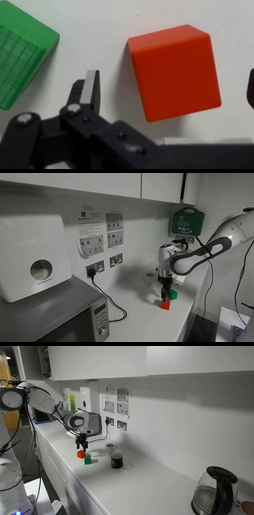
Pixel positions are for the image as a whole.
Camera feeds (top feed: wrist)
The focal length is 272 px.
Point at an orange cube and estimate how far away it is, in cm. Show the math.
Pixel: (179, 80)
Opposite edges: (136, 81), (214, 62)
Apparent size = sqrt((214 - 136)^2 + (81 - 62)^2) = 80 px
Real size ≈ 4.9 cm
Depth = focal length * real size / apparent size = 272 * 4.9 / 80 = 16.7 cm
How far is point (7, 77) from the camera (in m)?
0.16
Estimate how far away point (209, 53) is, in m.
0.16
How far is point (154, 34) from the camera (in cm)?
19.8
